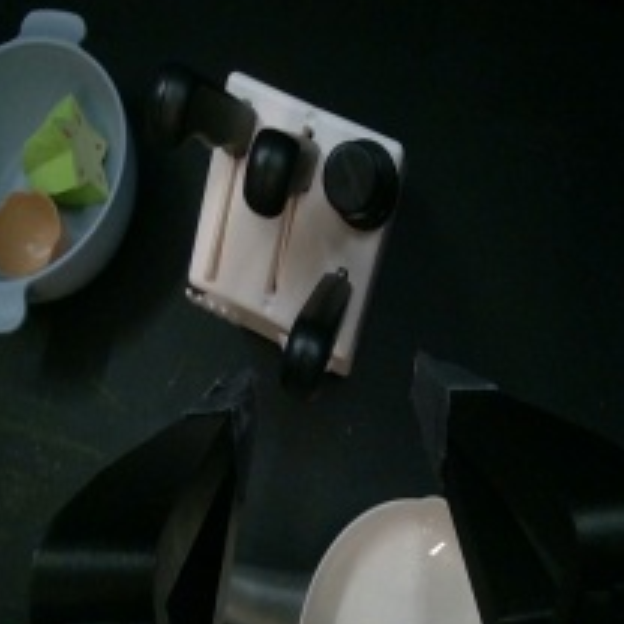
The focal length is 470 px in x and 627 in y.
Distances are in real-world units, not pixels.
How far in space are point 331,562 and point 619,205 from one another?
26.2 centimetres

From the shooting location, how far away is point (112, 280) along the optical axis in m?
0.31

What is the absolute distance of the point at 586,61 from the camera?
0.35m

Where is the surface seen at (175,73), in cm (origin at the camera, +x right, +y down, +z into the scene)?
(-3.9, -5.1, 13.5)

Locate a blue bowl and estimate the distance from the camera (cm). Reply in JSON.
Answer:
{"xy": [19, 142], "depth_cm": 30.3}

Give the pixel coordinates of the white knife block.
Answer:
(289, 223)

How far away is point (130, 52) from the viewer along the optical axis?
0.35 meters

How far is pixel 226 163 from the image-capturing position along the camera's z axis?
19.2 centimetres

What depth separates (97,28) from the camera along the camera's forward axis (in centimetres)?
35.7

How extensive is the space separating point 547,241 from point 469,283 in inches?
2.32

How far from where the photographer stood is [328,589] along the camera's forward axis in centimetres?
24.3

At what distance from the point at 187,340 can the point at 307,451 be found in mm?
91

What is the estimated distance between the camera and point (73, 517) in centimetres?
7.5

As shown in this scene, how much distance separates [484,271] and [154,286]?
0.704ft

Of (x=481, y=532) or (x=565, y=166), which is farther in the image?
(x=565, y=166)

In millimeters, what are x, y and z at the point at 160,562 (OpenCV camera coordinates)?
(-23, 29, 71)

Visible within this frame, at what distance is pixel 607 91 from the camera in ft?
1.12

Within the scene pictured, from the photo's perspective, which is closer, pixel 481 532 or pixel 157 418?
pixel 481 532

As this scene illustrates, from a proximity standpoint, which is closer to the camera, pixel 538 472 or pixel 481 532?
pixel 538 472

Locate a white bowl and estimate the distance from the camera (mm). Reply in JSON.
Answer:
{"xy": [409, 622], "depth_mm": 249}
